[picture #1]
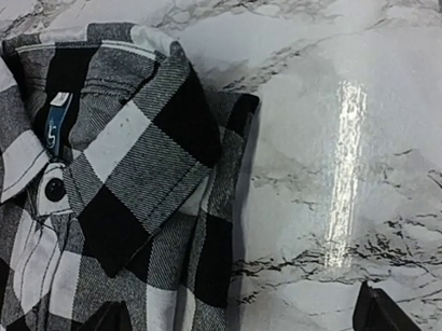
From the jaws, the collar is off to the left as seen in the photo.
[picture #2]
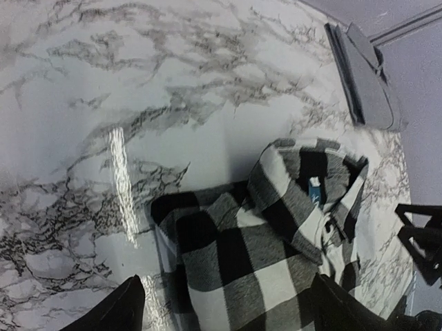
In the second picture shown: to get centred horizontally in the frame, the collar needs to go left.
